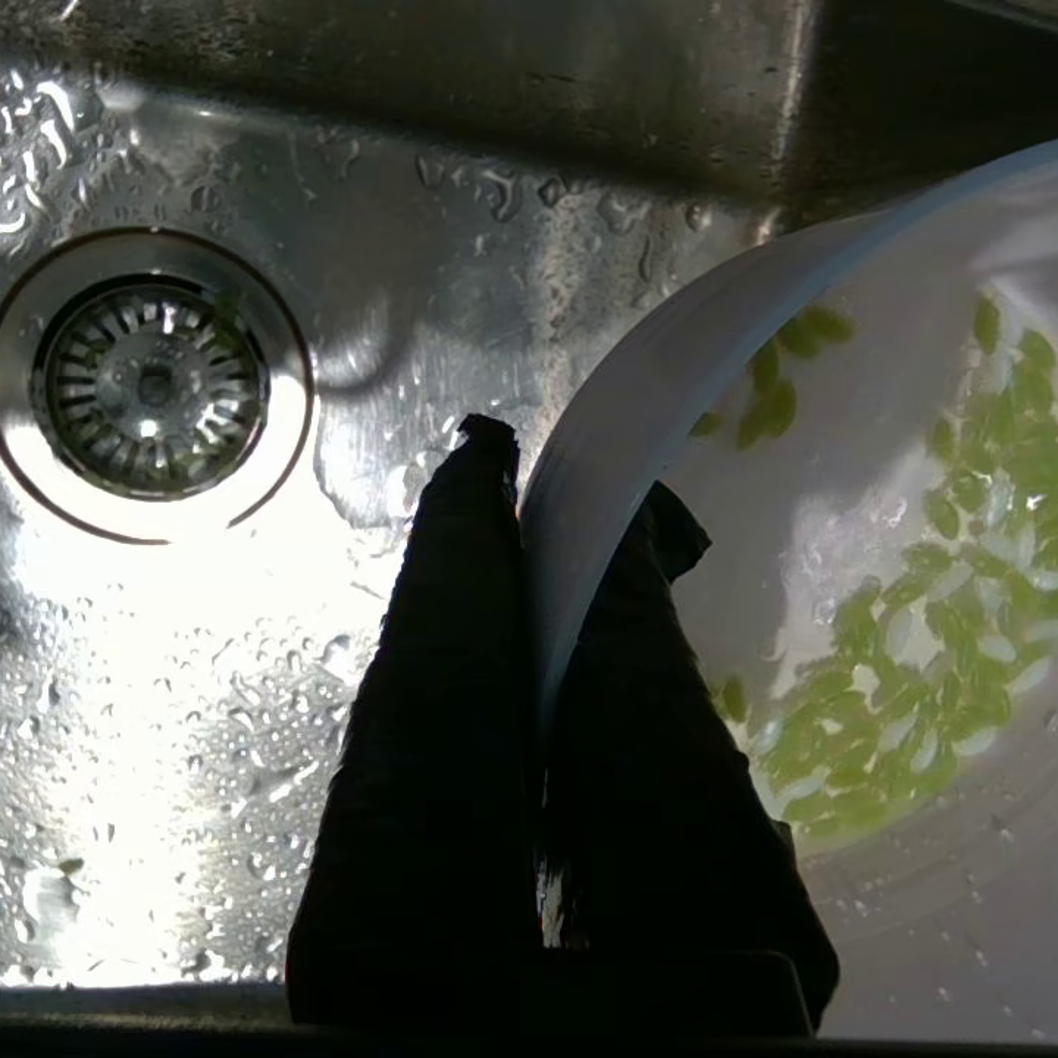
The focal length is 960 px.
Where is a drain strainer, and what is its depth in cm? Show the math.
Location: (149, 362)
Endpoints: (140, 231), (155, 541)
Size in pixels = √((155 − 140)² + (541 − 231)²) = 310 px
Physical size ≈ 11.4 cm
Distance = focal length × physical size ÷ size in pixels = 960 × 11.4 ÷ 310 = 35.3 cm
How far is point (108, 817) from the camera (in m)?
0.40
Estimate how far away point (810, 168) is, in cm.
35.0
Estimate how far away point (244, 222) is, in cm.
34.1
